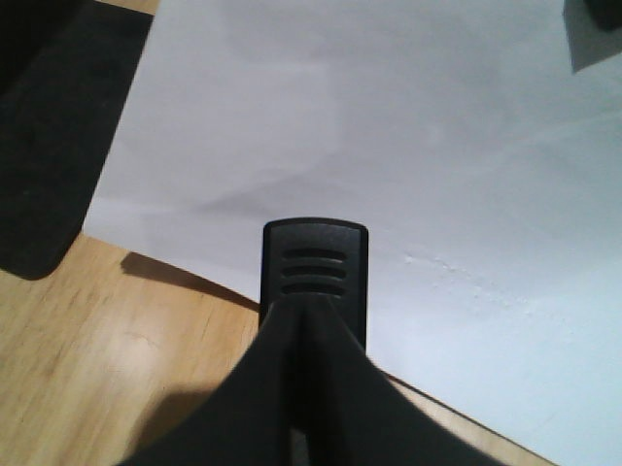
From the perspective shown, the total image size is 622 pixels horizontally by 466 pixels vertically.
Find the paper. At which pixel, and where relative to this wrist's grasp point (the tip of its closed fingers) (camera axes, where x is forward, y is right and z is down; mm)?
[389, 145], offset (136, 46, -68)

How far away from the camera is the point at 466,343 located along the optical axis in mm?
219

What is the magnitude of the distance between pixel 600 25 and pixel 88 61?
0.969 ft

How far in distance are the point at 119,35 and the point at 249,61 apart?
0.09 m

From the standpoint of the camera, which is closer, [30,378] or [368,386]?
[368,386]

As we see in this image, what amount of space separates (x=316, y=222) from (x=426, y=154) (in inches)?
5.67

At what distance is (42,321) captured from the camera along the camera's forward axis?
22.4 centimetres

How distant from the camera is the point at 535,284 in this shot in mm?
228

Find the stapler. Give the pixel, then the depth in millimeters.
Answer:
(316, 265), 130 millimeters

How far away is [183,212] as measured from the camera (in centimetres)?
23.8

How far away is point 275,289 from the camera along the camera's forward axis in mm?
131

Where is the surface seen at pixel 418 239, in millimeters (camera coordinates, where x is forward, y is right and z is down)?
(241, 59, 12)

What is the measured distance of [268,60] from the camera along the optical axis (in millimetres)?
255

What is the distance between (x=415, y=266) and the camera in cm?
23.5

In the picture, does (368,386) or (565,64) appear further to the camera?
(565,64)

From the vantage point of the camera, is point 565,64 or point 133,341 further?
point 565,64

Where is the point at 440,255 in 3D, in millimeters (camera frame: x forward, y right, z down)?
(237, 68, 20)

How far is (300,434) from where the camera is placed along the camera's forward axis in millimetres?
116

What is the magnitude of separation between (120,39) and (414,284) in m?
0.22
